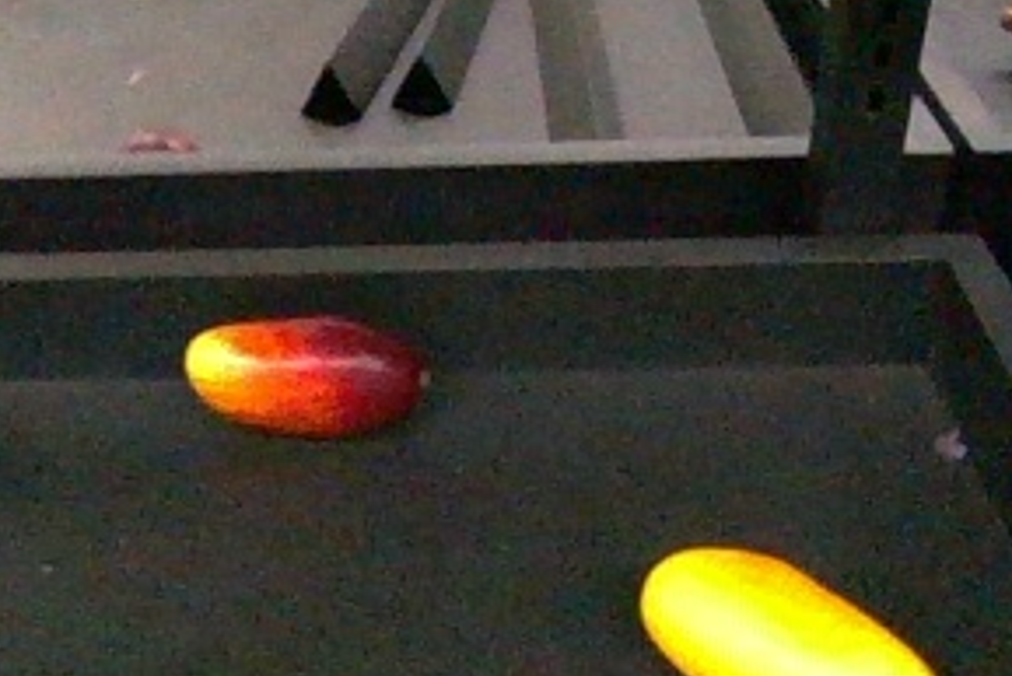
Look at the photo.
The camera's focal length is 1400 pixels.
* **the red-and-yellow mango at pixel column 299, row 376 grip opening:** 7 cm
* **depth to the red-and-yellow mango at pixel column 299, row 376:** 74 cm
